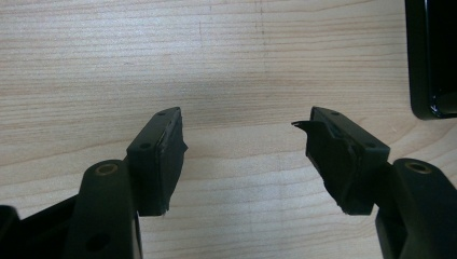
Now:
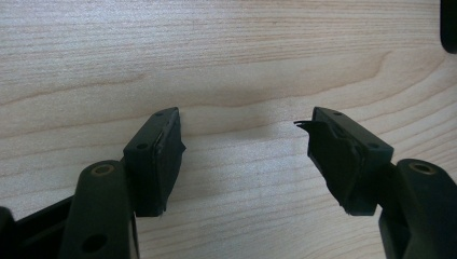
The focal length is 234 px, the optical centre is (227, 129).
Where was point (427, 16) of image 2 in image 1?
[397, 90]
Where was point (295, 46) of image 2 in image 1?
[284, 114]
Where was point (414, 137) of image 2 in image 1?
hidden
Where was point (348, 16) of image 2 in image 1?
[328, 91]
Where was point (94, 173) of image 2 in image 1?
on the gripper
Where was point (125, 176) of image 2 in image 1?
on the gripper
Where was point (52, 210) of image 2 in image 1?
on the gripper
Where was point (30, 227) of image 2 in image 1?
on the gripper
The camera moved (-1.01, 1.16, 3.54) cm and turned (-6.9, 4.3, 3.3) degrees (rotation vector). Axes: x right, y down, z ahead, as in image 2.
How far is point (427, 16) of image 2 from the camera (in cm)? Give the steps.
Same point in image 1: (397, 90)
Lens distortion: small
With the camera's turn undone = (397, 90) rotated by (6.9, -4.3, -3.3) degrees = (373, 54)
Shift in x = 373 - 427 = -54 px
Pixels from centre = 373 - 227 = 146 px
Depth = (focal length × move right - pixels from centre × move ahead) / shift = (234 × (-1.01) - 146 × 3.54) / (-54) = (-236.34 - 516.84) / (-54) = -753.18 / (-54) = 13.9 cm
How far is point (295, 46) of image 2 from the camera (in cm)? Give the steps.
Same point in image 1: (284, 114)
Lens distortion: small
With the camera's turn undone = (284, 114) rotated by (6.9, -4.3, -3.3) degrees = (265, 83)
Shift in y = 83 - 46 = 37 px
Pixels from centre = 83 - 129 = -46 px
Depth = (focal length × move down - pixels from centre × move ahead) / shift = (234 × 1.16 - (-46) × 3.54) / 37 = (271.44 - (-162.84)) / 37 = 434.28 / 37 = 11.7 cm
